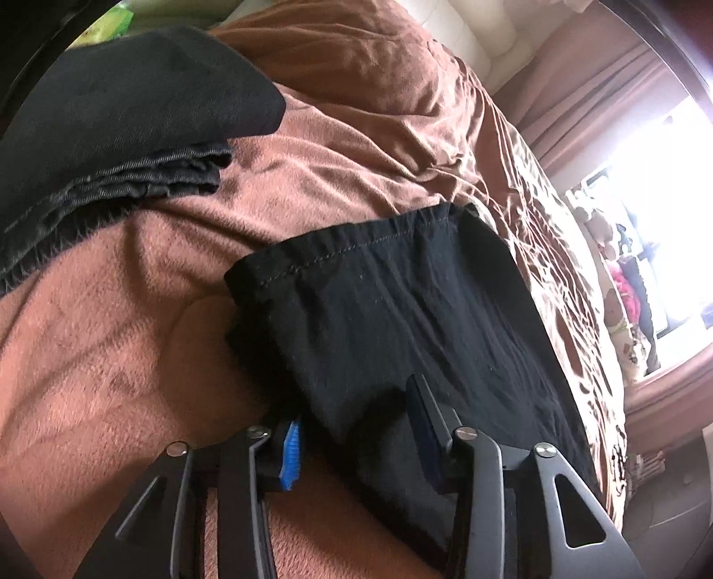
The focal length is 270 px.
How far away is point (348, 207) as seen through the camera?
18.0 centimetres

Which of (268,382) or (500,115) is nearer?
(268,382)

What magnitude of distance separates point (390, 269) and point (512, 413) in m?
0.147

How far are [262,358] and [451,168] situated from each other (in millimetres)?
304

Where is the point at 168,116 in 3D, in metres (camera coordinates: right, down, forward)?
(-0.069, -0.068, 0.062)

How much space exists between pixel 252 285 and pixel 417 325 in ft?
0.319

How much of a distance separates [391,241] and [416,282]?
0.101ft

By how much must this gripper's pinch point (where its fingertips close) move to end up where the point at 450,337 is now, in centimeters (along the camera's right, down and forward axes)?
(6.0, -1.4, 4.1)

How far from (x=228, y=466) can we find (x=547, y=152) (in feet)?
4.853

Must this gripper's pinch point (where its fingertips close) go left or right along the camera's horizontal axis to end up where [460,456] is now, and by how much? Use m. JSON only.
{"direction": "right", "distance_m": 0.032}

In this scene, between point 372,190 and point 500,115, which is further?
point 500,115

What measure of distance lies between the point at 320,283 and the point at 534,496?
117mm

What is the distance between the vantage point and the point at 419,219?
0.200 metres

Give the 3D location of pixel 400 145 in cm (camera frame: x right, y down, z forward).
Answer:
(4.4, -16.9, 25.3)

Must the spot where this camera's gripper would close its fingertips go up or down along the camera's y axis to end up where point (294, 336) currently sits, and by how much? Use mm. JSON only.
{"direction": "up", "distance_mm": 23}

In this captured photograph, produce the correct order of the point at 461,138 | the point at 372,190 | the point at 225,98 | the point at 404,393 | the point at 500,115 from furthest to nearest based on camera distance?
the point at 500,115 > the point at 461,138 > the point at 372,190 > the point at 404,393 > the point at 225,98

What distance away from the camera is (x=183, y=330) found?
8.8cm

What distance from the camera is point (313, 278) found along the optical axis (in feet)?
0.398

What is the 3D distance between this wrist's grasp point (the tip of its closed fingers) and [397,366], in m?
0.021

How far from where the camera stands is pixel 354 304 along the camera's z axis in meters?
0.133

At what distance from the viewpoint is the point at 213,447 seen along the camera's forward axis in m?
0.071

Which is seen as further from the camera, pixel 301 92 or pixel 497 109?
pixel 497 109

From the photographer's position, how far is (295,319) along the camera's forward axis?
107mm

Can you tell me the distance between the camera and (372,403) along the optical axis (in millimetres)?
117

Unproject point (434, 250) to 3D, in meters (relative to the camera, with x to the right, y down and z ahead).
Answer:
(0.058, -0.042, 0.202)

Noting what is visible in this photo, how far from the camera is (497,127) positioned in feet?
1.480

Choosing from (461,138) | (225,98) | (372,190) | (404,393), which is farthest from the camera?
(461,138)
